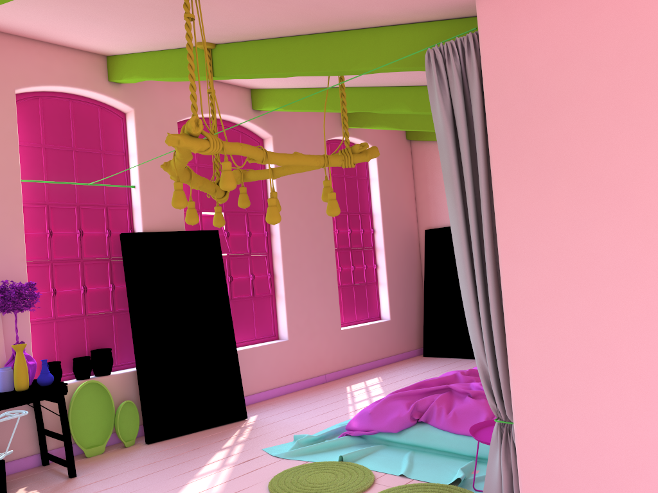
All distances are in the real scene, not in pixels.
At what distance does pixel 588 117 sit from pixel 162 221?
505 centimetres

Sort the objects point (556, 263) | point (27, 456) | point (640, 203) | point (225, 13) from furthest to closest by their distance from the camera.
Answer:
1. point (27, 456)
2. point (225, 13)
3. point (556, 263)
4. point (640, 203)

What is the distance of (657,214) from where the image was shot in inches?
91.8

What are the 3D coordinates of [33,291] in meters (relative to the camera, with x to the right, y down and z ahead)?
(-2.66, 0.34, 5.12)

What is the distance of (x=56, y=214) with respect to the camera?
588cm

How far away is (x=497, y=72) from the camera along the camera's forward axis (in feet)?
9.13

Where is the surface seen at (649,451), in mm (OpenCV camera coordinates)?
(1338, 830, 2380)

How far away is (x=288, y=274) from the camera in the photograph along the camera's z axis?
789 cm

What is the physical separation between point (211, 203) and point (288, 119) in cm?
179

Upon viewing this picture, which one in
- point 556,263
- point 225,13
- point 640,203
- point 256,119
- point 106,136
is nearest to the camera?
point 640,203

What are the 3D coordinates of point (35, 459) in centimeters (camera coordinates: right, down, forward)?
(-274, 193, 532)

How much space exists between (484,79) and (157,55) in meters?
3.74

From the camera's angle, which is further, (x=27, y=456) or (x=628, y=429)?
(x=27, y=456)

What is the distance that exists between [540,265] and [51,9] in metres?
3.90

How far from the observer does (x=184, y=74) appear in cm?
519

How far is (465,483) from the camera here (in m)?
4.09

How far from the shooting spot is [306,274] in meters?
8.14

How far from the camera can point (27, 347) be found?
212 inches

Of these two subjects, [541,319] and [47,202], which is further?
[47,202]

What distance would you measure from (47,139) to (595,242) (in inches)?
213

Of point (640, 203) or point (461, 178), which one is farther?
point (461, 178)

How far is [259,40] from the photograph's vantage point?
4.47m

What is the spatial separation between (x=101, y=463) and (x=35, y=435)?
0.70 metres
